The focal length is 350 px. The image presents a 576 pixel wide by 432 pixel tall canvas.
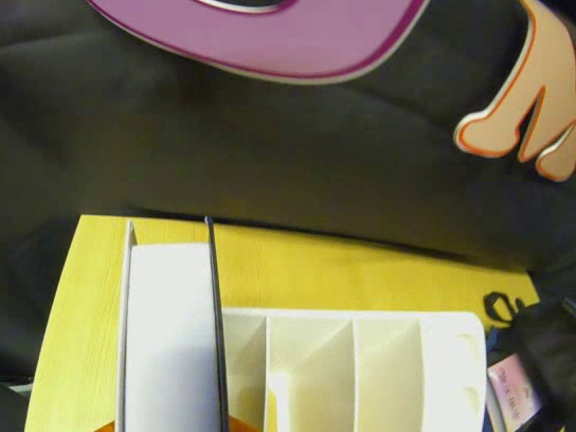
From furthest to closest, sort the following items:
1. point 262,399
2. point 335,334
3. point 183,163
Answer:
point 183,163 > point 335,334 > point 262,399

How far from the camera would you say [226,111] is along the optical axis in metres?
0.335

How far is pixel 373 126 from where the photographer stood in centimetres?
35.3

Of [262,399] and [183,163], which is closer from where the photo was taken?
[262,399]

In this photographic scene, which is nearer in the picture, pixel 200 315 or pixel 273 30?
pixel 200 315

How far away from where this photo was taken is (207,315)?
0.129 m

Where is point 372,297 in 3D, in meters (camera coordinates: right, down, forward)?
(0.154, 0.151, 0.573)

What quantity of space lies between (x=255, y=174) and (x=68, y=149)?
234 mm

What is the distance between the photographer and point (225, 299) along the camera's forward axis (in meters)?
0.481

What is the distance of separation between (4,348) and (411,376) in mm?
633

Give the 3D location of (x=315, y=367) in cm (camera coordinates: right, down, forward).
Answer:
(3.9, 18.3, 33.8)

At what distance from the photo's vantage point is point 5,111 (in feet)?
0.827

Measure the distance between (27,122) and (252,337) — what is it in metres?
0.348

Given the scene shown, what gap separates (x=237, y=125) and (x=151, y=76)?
0.107 meters

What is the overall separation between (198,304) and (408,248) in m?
0.633

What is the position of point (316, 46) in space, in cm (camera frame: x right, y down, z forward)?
(3.6, -16.2, 25.3)

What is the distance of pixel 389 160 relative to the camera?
1.309ft

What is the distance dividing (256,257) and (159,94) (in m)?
0.342

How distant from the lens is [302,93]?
0.316m

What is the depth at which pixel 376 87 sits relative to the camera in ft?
0.999

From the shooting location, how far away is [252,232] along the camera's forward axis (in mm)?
593

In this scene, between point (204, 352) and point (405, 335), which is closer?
point (204, 352)

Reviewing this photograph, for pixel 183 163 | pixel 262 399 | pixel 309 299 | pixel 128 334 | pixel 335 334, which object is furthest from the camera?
pixel 309 299
